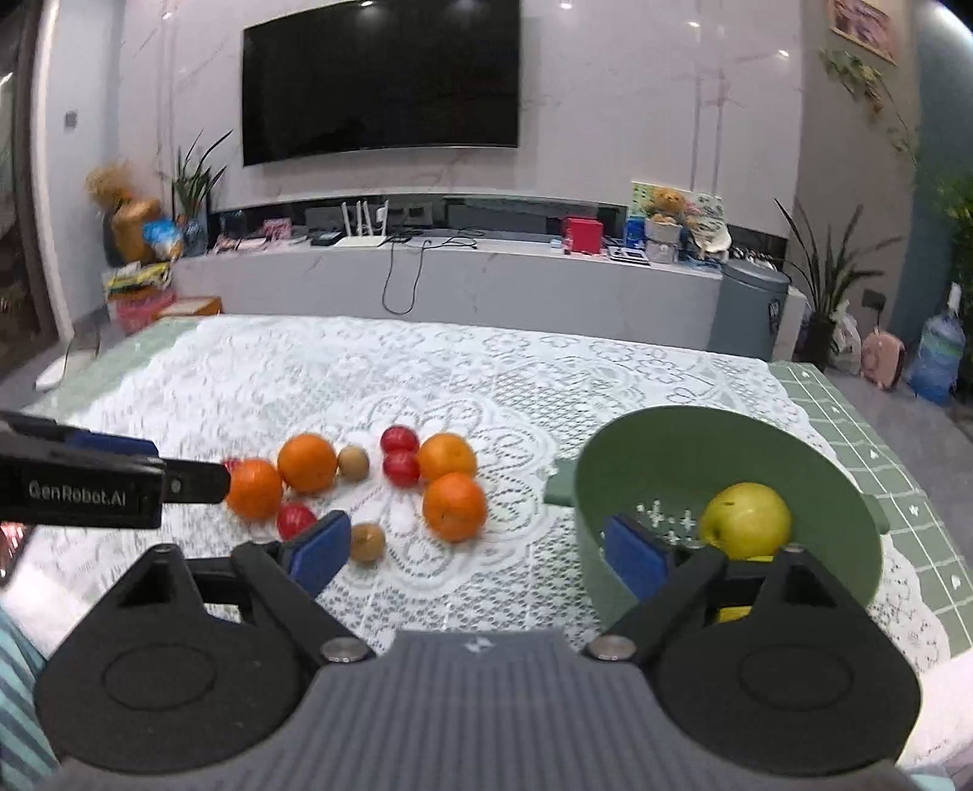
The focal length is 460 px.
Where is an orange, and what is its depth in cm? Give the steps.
Pixel: (454, 504)
Edge pixels: (440, 477), (470, 538)
Size in the image = sqrt((470 - 440)**2 + (538 - 477)**2) = 68 px
Real size ~ 4.3 cm
Depth = focal length * real size / size in the image = 460 * 4.3 / 68 = 29.1 cm
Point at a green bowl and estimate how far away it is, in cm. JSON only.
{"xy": [677, 457], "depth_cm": 30.1}
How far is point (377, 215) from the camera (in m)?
1.72
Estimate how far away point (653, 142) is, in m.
1.46
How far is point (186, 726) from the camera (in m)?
0.03
